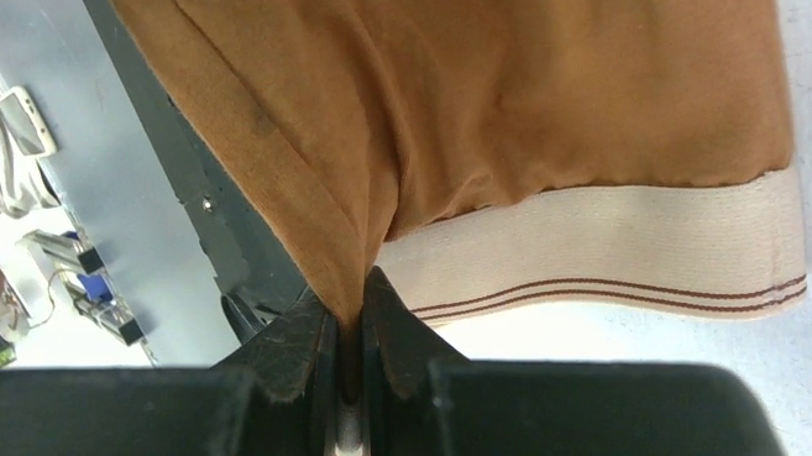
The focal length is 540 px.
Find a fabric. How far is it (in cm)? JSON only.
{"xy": [423, 68], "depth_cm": 15.4}
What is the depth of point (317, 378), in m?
0.080
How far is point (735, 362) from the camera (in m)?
0.158
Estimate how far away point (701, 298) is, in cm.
15.5
